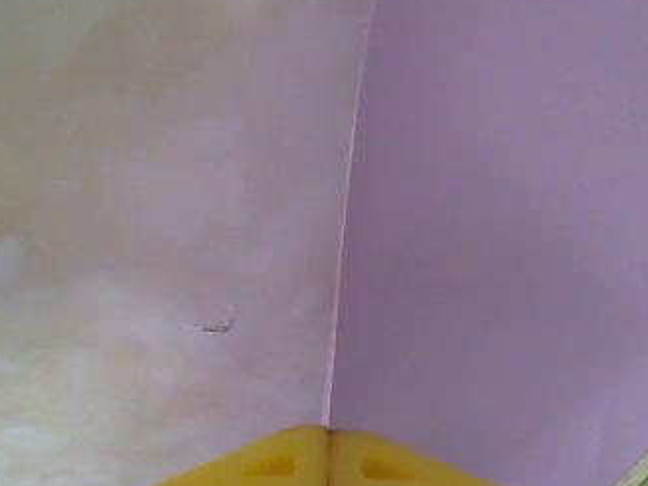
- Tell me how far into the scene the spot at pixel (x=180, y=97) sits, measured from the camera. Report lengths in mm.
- 102 mm
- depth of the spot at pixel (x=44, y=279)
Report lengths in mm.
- 114 mm
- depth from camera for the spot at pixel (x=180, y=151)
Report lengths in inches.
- 4.3 in
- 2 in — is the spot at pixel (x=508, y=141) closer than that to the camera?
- no
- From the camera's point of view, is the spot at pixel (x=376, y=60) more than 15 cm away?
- no
